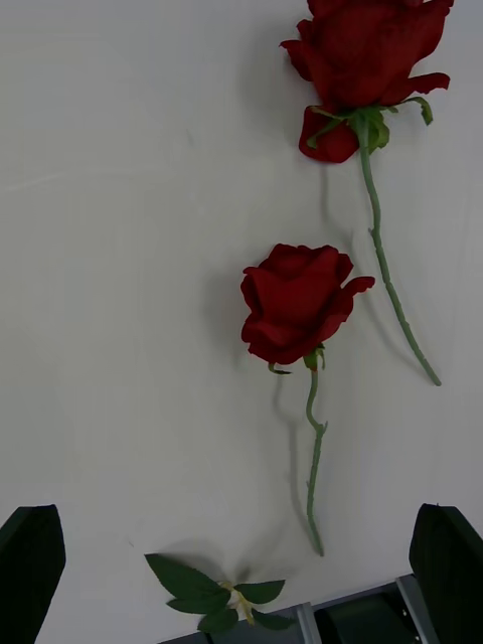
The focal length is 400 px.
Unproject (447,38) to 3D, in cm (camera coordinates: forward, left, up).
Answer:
(26.6, -14.2, 19.4)

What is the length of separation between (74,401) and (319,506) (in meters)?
0.24

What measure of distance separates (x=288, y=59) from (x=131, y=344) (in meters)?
0.21

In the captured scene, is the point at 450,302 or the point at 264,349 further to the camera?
the point at 450,302

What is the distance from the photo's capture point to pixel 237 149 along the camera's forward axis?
0.26 meters

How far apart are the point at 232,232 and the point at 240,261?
0.068 ft

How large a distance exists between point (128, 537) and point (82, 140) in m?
0.31

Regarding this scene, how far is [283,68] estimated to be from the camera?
24.9 cm

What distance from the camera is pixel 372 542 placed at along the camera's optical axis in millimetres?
406

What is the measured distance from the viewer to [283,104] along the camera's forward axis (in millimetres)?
255

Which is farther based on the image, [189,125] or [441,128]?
[441,128]

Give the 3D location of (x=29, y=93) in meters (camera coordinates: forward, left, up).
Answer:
(0.223, 0.120, 0.131)

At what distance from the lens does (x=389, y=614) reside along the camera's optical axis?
0.66 meters

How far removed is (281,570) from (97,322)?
306 mm

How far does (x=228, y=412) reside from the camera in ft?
1.04

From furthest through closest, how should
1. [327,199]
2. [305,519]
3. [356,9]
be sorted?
[305,519], [327,199], [356,9]

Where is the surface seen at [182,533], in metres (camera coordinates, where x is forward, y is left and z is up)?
(0.345, 0.050, -0.187)

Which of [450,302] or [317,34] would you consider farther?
[450,302]

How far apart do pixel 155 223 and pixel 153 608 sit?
350mm

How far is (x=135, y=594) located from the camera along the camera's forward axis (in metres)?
0.35

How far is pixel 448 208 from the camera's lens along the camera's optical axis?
0.31 metres

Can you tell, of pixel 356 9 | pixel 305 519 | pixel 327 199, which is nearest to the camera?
pixel 356 9

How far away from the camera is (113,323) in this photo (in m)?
0.27
